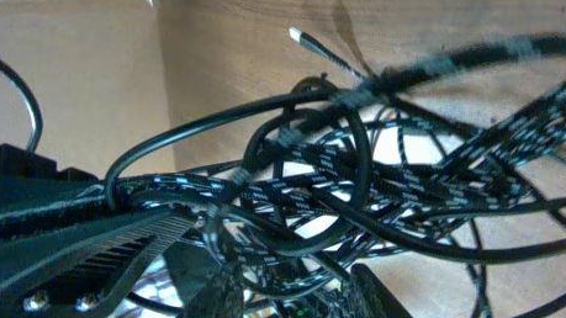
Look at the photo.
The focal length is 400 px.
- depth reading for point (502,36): 239 mm
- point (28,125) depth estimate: 733 mm
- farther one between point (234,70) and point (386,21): Point (234,70)
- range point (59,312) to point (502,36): 271 mm
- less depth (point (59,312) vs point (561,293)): Point (59,312)
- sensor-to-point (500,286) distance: 285 mm
